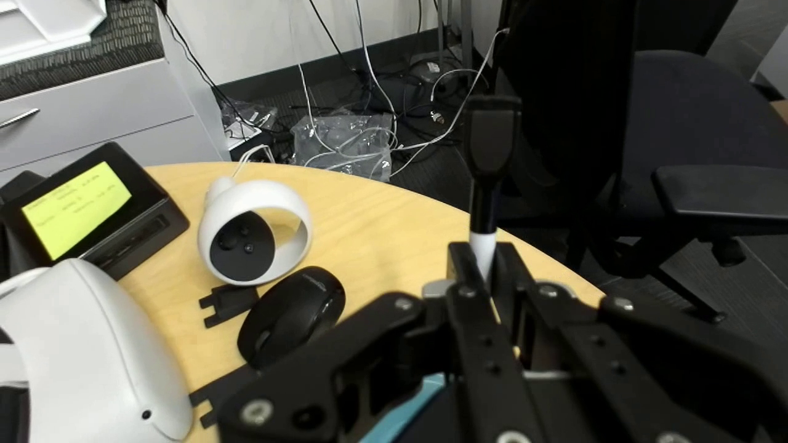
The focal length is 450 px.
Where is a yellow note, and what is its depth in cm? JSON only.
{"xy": [77, 210], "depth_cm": 39.8}
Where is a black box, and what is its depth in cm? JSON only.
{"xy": [148, 227], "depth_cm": 40.4}
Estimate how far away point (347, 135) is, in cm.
150.8
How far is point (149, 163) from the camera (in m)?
1.123
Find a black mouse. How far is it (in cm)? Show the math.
Position in the image: (292, 313)
Endpoints: (238, 346), (340, 282)
Size in the image = √((340 - 238)² + (346 - 282)²) = 120 px
Physical size ≈ 9.3 cm
Depth = focal length × physical size / size in the image = 450 × 9.3 / 120 = 34.9 cm
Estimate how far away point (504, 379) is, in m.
0.085
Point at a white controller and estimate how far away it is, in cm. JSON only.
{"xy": [242, 246], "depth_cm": 39.4}
